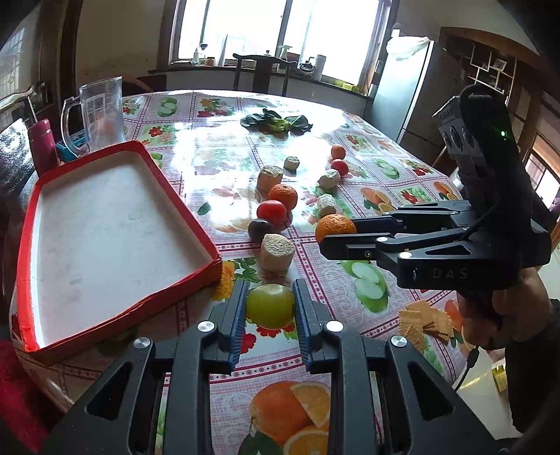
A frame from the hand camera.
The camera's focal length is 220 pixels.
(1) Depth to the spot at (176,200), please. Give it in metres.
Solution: I'd say 0.217 metres.
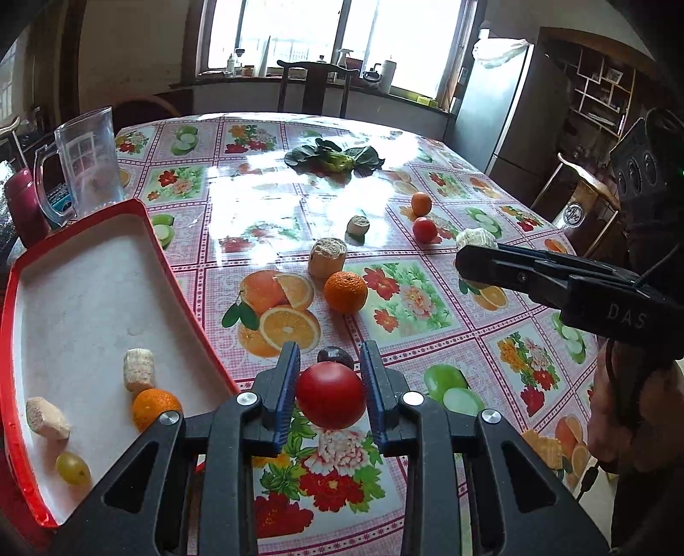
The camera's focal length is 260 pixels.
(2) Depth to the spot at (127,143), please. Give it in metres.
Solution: I'd say 0.319 metres.
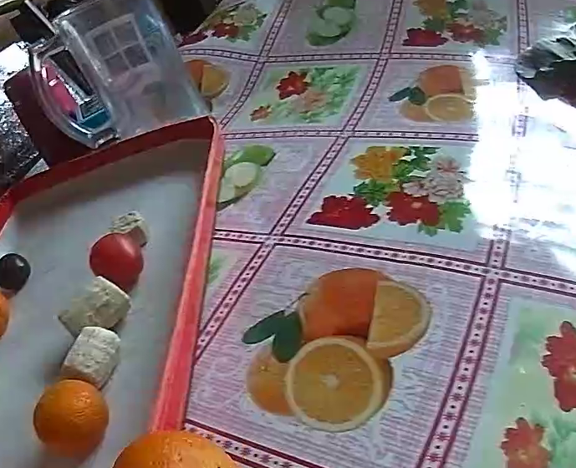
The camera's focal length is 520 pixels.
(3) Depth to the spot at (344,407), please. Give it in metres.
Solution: I'd say 0.196 metres.
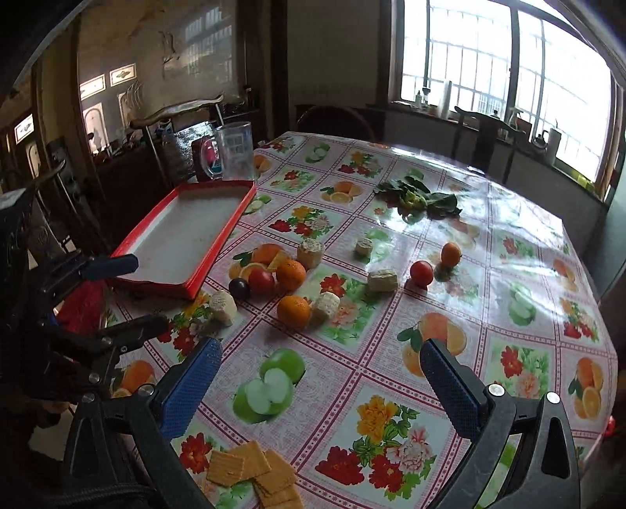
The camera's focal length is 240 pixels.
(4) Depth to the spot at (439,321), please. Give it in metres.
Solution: I'd say 0.257 metres.
